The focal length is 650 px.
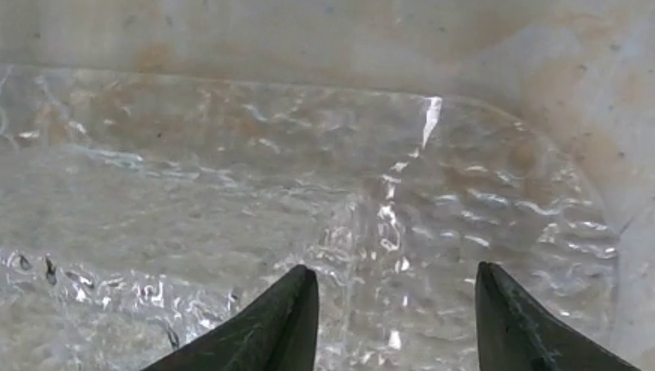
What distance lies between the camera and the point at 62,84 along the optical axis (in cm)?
22.6

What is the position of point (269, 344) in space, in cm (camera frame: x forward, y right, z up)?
(9.9, -0.8, -2.4)

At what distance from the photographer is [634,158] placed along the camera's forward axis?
173mm

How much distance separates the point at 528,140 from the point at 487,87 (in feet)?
0.062

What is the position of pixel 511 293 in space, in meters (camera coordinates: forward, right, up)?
(0.118, 0.035, -0.020)

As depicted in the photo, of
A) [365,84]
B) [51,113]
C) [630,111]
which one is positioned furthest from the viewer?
[51,113]

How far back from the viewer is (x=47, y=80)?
22.7 cm

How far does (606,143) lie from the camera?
6.87 inches

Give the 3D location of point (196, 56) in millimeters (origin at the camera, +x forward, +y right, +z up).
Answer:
(209, -40, 40)

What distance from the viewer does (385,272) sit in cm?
20.3

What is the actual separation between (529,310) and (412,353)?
103 millimetres

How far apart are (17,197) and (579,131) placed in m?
0.187

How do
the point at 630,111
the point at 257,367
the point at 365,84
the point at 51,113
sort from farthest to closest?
the point at 51,113
the point at 365,84
the point at 630,111
the point at 257,367

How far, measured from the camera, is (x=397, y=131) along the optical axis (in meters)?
0.193

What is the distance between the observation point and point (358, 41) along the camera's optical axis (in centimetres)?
19.2

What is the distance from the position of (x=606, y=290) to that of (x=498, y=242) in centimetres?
3.5

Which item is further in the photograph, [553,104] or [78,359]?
[78,359]

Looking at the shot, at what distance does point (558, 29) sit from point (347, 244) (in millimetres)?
90

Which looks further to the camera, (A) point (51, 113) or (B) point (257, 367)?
(A) point (51, 113)

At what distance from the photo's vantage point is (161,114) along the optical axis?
21.6cm

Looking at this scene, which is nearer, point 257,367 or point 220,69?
point 257,367

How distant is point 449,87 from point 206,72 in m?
0.077

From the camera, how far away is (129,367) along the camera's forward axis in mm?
239
